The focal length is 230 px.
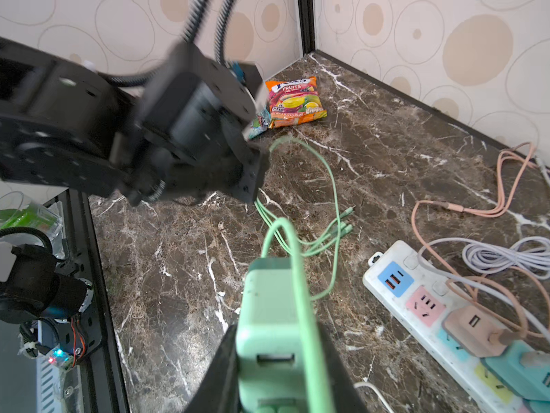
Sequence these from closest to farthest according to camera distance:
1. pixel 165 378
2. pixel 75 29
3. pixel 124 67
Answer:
pixel 165 378 → pixel 75 29 → pixel 124 67

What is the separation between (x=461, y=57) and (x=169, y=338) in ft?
2.212

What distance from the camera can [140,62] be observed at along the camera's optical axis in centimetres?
51.5

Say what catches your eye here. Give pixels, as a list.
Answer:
- mint-green charger (269,286)

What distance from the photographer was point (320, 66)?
2.052 feet

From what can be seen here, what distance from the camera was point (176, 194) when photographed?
0.209 m

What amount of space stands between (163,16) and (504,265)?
0.731m

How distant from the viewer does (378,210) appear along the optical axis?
1.289 feet

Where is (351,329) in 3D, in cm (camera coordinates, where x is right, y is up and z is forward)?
(10.5, -15.8, 31.9)

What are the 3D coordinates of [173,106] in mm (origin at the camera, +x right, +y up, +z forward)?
(-68, 62, 155)

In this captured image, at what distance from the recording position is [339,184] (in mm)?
434

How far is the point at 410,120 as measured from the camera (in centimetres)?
47.3

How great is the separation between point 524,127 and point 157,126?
22.32 inches

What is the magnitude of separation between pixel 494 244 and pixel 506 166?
14.5cm

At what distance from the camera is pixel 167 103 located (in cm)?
15.3

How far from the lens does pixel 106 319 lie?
40.1 cm

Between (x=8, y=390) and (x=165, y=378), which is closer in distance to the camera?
(x=165, y=378)

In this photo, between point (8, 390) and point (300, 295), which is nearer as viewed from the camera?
point (300, 295)
